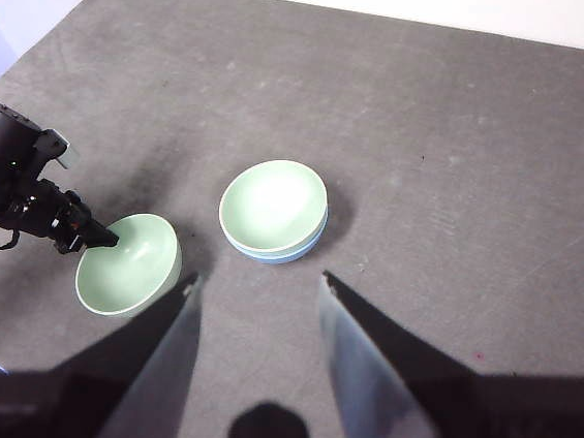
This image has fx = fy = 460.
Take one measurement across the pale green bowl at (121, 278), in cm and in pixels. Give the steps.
Real span ≈ 13.5 cm
Edge pixels: (88, 308), (171, 225)
Span in the image = √((171 - 88)² + (308 - 225)²) = 117 px
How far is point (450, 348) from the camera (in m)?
0.50
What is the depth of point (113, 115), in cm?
79.4
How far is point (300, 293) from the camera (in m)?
0.57
